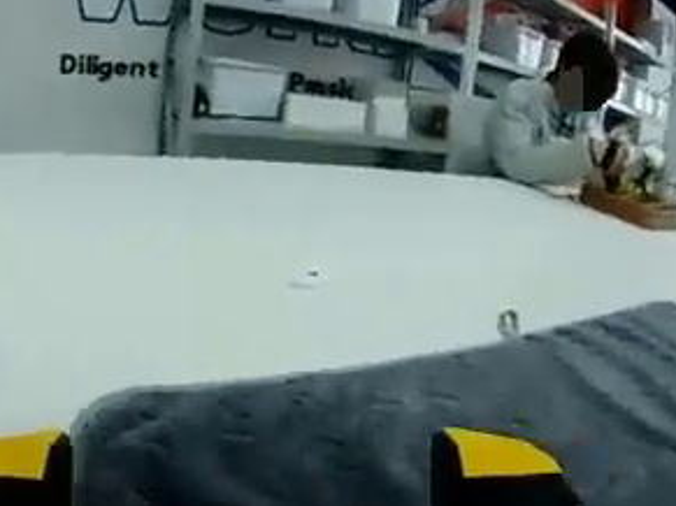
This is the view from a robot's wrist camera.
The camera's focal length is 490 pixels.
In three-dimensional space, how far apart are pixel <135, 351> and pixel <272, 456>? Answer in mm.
About 133 millimeters.
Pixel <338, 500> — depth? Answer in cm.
About 21.0 centimeters.
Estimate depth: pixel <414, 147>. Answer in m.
About 2.634 meters.
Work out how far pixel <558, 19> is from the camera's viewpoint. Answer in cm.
About 339.3 centimeters.
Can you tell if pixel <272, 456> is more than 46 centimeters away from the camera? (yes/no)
No.
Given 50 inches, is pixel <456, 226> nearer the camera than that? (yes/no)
Yes.
